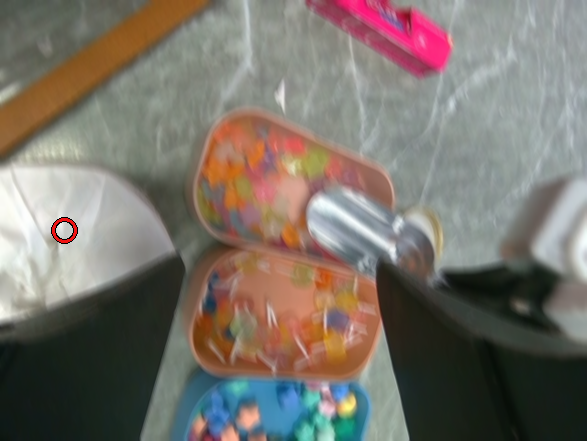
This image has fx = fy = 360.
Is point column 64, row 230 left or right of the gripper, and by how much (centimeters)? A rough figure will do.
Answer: It's 10 cm left.
